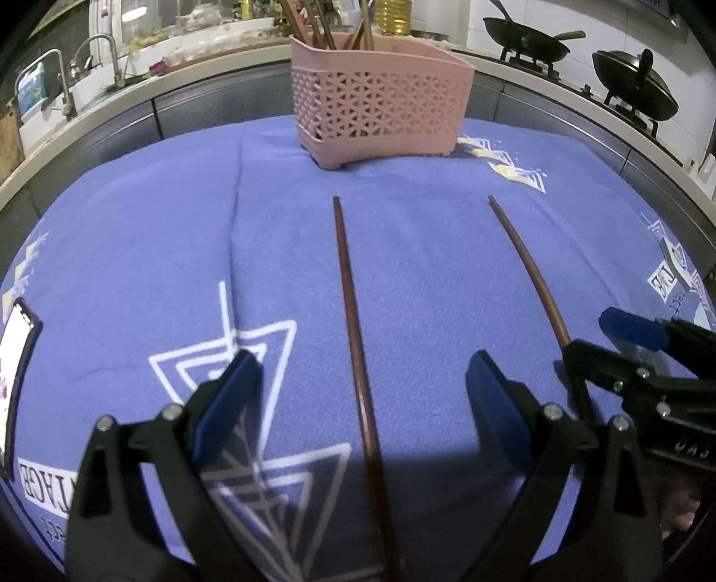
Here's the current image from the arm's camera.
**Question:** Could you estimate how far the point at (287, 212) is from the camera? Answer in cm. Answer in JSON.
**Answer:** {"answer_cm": 18.1}

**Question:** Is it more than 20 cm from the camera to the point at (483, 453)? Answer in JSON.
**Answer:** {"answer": false}

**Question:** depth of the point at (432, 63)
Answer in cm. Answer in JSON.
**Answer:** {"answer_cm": 17.3}

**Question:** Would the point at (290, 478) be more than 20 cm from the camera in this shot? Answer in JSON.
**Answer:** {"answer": false}

